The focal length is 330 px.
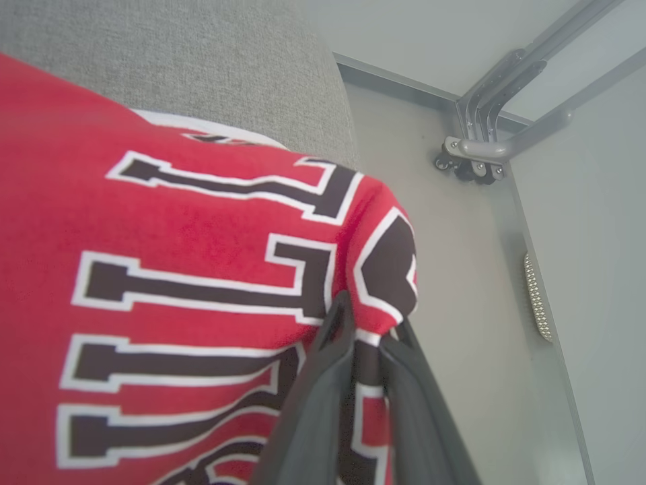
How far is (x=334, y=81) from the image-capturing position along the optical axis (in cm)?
24.0

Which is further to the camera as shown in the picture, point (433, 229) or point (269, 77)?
point (433, 229)

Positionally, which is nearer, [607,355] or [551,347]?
[607,355]

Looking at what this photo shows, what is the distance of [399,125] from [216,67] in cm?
66.0

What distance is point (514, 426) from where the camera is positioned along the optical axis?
648 millimetres

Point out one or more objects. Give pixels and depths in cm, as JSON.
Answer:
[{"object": "floor", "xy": [469, 283], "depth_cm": 73.1}]

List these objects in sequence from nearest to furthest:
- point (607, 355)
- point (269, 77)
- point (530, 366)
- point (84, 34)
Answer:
1. point (84, 34)
2. point (269, 77)
3. point (607, 355)
4. point (530, 366)

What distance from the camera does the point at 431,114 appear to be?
84.0cm

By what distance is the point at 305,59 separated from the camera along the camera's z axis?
0.769ft

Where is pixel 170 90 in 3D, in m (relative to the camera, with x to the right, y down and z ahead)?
(-0.075, -0.075, 0.179)

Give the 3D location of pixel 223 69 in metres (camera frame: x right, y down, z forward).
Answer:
(-0.055, -0.097, 0.199)

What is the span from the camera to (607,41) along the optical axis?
550mm

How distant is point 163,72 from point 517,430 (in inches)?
33.21

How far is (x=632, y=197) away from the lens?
0.503 meters

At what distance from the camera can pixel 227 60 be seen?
20.3cm

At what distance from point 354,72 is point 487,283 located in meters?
0.572

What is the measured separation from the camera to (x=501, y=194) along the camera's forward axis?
86.1 centimetres

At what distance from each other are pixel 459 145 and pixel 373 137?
8.27 inches
